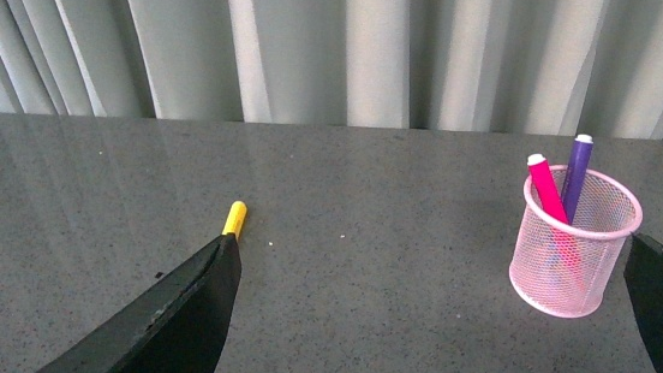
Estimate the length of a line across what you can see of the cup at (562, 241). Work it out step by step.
Real span ≈ 12.5 cm
Endpoints: (532, 304), (597, 172)
Span in the image = √((597 - 532)² + (304 - 172)²) = 147 px
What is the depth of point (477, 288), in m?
0.420
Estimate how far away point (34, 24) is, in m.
0.576
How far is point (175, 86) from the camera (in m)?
0.640
